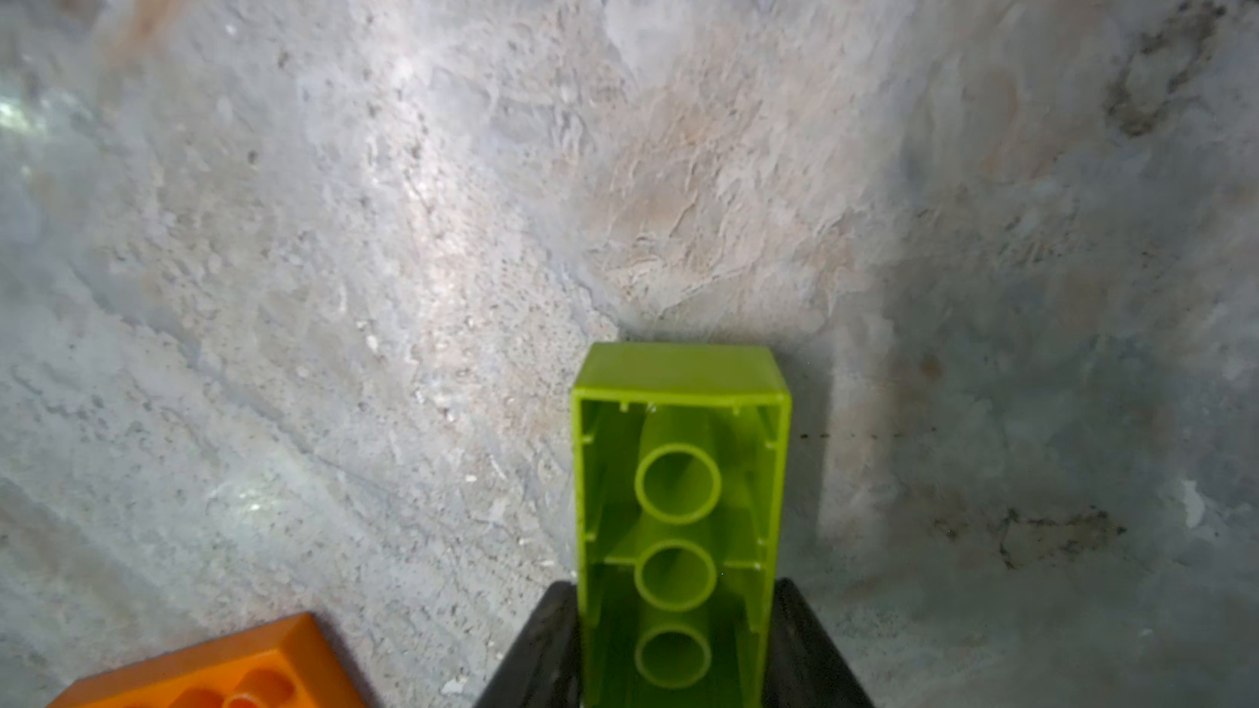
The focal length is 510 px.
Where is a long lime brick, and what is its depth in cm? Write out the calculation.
Location: (678, 496)
Opposite edges: (578, 538), (776, 544)
Size in the image = sqrt((776 - 578)**2 + (544 - 538)**2) = 198 px
Physical size ~ 3.3 cm
Depth = focal length * physical size / size in the image = 510 * 3.3 / 198 = 8.5 cm
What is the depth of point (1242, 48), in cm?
8.8
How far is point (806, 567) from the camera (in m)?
0.115
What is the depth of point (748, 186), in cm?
9.3
